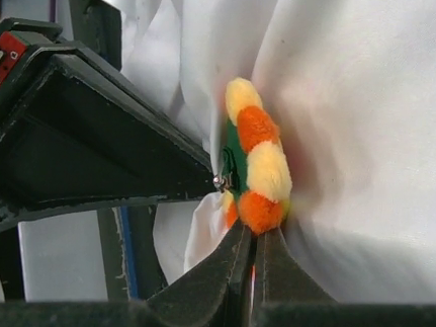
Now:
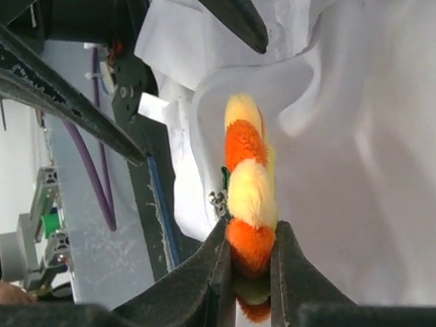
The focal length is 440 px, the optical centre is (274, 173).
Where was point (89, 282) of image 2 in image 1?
hidden
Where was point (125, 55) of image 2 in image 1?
out of view
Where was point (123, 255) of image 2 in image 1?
hidden
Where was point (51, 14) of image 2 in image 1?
out of view
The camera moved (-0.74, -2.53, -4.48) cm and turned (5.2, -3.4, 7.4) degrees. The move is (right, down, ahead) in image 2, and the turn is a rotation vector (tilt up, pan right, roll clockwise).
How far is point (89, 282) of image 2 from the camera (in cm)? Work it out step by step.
In image 1: hidden, so can't triangulate
Depth by eye ~ 63.2 cm
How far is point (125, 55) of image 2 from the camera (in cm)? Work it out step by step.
In image 1: out of view, so can't triangulate
Depth by eye ~ 38.7 cm
